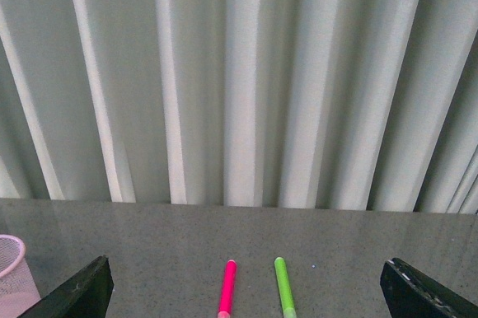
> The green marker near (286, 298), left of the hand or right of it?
right
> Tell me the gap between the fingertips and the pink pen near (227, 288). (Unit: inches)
14.0
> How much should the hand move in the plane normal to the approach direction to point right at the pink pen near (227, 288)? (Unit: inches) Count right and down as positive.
(0.3, 10.3)
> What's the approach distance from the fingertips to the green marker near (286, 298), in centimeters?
22.5
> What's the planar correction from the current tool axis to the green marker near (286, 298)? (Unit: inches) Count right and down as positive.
(3.3, 10.3)
